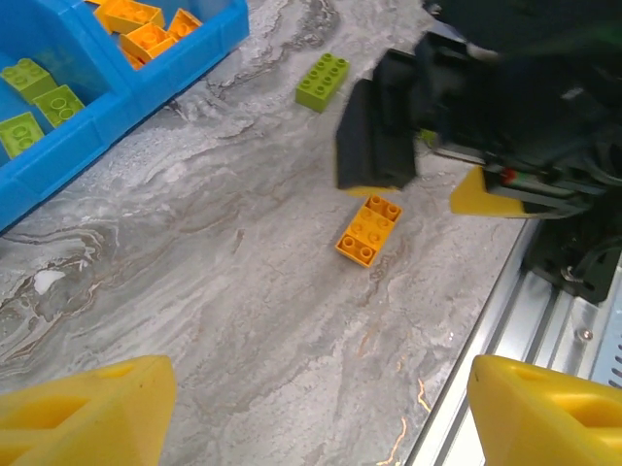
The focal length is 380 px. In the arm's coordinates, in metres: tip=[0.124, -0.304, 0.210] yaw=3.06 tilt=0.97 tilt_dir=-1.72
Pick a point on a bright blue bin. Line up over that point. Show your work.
Bright blue bin: at (56, 33)
Spot straight below the gripper: (296, 424)
Offset right in the picture ≈ -0.192 m
Offset up in the picture ≈ 0.259 m
Picture right, in the arm's axes = (cos(yaw), sin(yaw)) = (cos(3.06), sin(3.06)) = (-0.997, 0.082)
Picture up, in the arm's axes = (-sin(yaw), cos(yaw)) = (-0.082, -0.997)
Move = offset right × picture right + offset up × picture up = -0.192 × (-0.997, 0.082) + 0.259 × (-0.082, -0.997) = (0.170, -0.274) m
New position = tip + move = (0.124, -0.304) + (0.170, -0.274) = (0.294, -0.578) m
Length of the move = √(0.170² + (-0.274)²) = 0.322 m
Already lined up (within 0.02 m)? 0.322 ≥ 0.02, so no
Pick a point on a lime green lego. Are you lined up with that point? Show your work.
Lime green lego: at (325, 78)
Spot straight below the gripper: (296, 424)
Offset right in the picture ≈ 0.020 m
Offset up in the picture ≈ 0.315 m
Picture right, in the arm's axes = (cos(yaw), sin(yaw)) = (cos(3.06), sin(3.06)) = (-0.997, 0.082)
Picture up, in the arm's axes = (-sin(yaw), cos(yaw)) = (-0.082, -0.997)
Move = offset right × picture right + offset up × picture up = 0.020 × (-0.997, 0.082) + 0.315 × (-0.082, -0.997) = (-0.046, -0.312) m
New position = tip + move = (0.124, -0.304) + (-0.046, -0.312) = (0.078, -0.616) m
Length of the move = √((-0.046)² + (-0.312)²) = 0.315 m
Lined up (within 0.02 m)? 0.315 ≥ 0.02, so no
